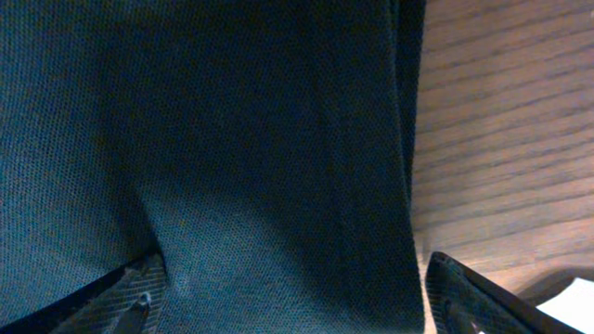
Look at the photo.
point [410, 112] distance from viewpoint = 8.2 centimeters.
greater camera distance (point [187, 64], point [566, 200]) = Point [566, 200].
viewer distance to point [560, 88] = 8.2 centimeters.
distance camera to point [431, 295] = 9.4 centimeters.
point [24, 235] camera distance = 8.6 centimeters.
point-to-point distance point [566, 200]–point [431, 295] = 5.3 centimeters.
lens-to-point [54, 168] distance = 8.0 centimeters.
